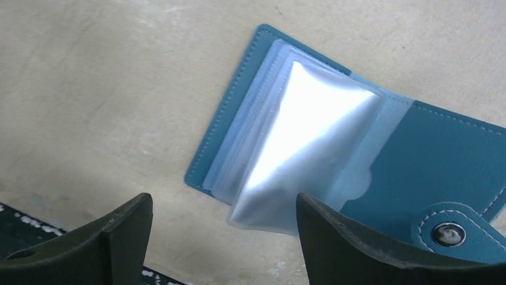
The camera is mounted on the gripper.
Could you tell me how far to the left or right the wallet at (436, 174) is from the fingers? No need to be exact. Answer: right: 95 millimeters
